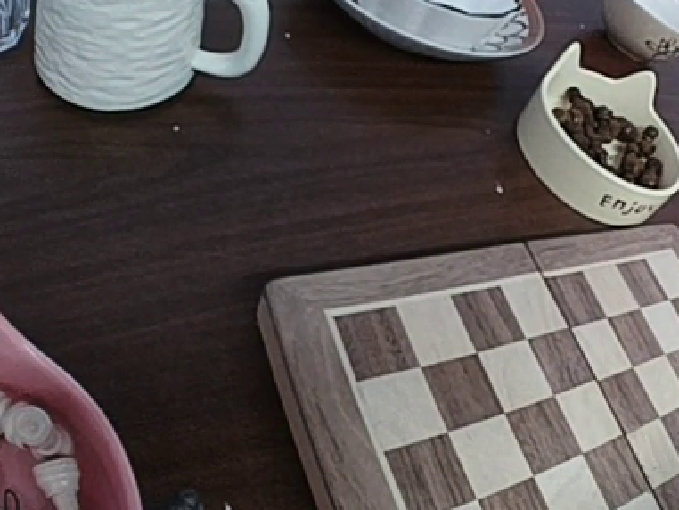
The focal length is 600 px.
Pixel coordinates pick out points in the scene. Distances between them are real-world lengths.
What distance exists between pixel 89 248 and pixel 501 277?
0.657 ft

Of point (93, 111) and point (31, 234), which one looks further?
point (93, 111)

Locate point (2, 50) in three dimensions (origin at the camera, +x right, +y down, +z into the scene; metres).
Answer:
(-0.210, -0.118, 0.316)

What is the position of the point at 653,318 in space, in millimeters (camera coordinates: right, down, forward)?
(177, 38, 307)

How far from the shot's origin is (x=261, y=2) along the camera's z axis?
0.297 metres

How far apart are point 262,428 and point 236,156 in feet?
0.492

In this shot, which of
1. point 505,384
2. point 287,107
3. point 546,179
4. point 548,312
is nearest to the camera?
point 505,384

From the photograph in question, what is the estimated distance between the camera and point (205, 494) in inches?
8.70

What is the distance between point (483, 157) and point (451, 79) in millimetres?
79

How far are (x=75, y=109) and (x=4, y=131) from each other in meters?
0.042

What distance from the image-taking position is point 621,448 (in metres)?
0.252

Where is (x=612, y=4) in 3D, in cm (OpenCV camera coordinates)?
(26.9, -25.4, 52.4)

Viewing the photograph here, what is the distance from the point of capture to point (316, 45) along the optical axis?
15.79 inches

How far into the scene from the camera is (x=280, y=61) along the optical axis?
1.246 feet

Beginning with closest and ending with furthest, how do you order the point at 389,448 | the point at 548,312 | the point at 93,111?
1. the point at 389,448
2. the point at 548,312
3. the point at 93,111

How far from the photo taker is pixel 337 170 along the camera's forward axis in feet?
1.110

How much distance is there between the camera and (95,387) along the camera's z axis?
23.3 centimetres

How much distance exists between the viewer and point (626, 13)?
1.666 feet

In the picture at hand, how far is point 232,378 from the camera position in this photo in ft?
0.827

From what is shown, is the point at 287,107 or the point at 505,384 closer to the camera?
the point at 505,384

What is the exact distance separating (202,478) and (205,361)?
2.03 inches

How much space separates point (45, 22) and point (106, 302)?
0.151 m

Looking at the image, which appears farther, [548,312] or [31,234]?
[548,312]
